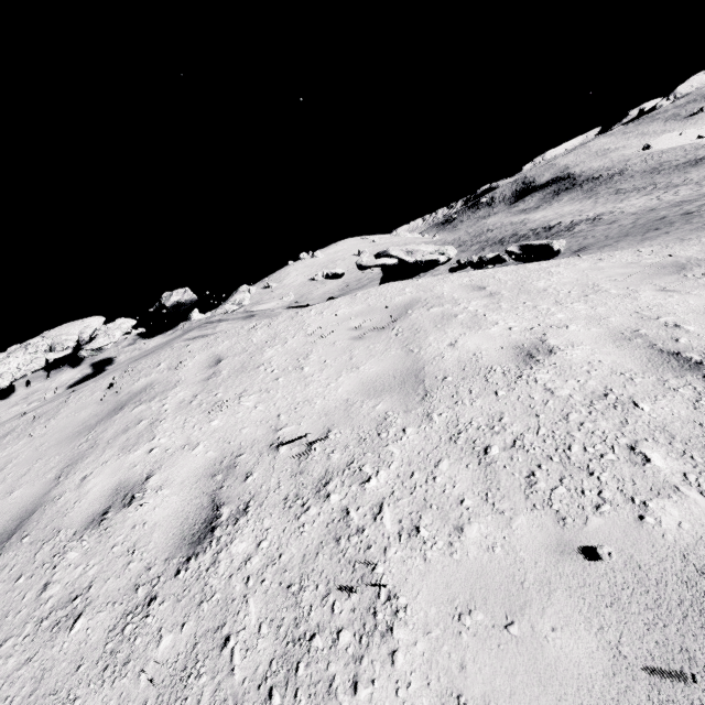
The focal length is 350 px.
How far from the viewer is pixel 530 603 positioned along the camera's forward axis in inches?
65.2

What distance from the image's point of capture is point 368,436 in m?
3.04

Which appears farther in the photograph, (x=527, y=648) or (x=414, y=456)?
(x=414, y=456)

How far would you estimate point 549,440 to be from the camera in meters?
2.38

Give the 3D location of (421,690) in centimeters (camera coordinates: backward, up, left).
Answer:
(-153, -146, -30)

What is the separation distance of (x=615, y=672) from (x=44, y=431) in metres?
6.65

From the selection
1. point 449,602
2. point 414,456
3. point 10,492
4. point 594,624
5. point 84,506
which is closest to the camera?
point 594,624

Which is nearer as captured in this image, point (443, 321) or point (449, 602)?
point (449, 602)

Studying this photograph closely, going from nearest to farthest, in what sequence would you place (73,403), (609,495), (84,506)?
1. (609,495)
2. (84,506)
3. (73,403)

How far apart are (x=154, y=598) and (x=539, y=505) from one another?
255cm

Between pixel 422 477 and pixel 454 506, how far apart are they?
0.32 metres

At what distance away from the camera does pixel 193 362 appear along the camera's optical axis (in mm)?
5438

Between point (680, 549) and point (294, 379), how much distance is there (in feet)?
11.6

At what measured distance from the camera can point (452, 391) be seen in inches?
125

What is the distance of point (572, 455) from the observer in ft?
7.32

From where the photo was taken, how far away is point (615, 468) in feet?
6.77

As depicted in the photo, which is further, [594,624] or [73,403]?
[73,403]

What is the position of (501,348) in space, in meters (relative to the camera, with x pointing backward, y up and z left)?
(-3.44, 0.04, -1.46)

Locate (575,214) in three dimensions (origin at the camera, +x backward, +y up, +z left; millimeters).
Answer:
(-59375, 23286, -37573)

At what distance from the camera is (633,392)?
2654 mm

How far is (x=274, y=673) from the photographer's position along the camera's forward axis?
1.77 meters

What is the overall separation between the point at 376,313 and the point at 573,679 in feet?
14.5

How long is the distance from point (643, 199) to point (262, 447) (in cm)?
6201
